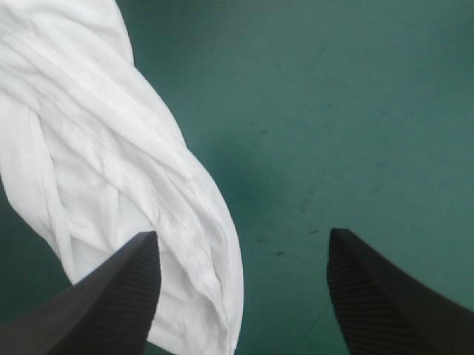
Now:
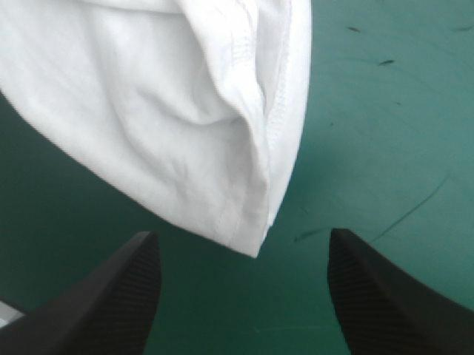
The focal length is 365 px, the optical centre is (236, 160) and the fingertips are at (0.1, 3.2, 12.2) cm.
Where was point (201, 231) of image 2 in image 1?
out of view
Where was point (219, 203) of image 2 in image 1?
[205, 341]
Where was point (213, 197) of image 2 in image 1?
[201, 338]
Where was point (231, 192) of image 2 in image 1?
[210, 334]
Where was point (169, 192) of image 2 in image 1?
[177, 339]
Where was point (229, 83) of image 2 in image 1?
[201, 282]
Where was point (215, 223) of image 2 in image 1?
[203, 353]
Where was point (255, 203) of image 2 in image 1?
[224, 339]
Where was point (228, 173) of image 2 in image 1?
[207, 324]
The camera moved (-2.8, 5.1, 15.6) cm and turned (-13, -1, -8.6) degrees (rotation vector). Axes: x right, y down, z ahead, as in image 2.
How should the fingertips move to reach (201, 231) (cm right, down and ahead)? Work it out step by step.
Match in image 1: out of view, so can't triangulate
Estimated depth: about 15.9 cm
Right of the camera = (x - centre x) * depth / focal length = (201 - 236) * 15.9 / 365 = -1.5 cm
Down from the camera = (y - centre y) * depth / focal length = (231 - 160) * 15.9 / 365 = 3.1 cm
Offset = (right, down, depth) - fingertips = (-1.5, 3.1, 15.9) - (0.1, 3.2, 12.2) = (-1.6, -0.1, 3.7) cm
Between the fingers? no
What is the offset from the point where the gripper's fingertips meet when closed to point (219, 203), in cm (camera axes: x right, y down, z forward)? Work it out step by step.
Match in image 1: (205, 341)
Lens distortion: small
Corrected for the turn = (205, 341) rotated by (13, 1, 8.6) degrees = (195, 241)
Disparity in y = 241 - 203 = 38 px
Pixels from centre = 241 - 160 = 81 px
Depth = (focal length * move down - pixels from centre * move ahead) / disparity = (365 * 5.1 - 81 * 15.6) / 38 = (1861.5 - 1263.6) / 38 = 597.9 / 38 = 15.7 cm
Right of the camera = (x - centre x) * depth / focal length = (219 - 236) * 15.7 / 365 = -0.7 cm
Down from the camera = (y - centre y) * depth / focal length = (203 - 160) * 15.7 / 365 = 1.8 cm
Offset = (right, down, depth) - fingertips = (-0.7, 1.8, 15.7) - (0.1, 3.2, 12.2) = (-0.8, -1.4, 3.5) cm
Between the fingers? no
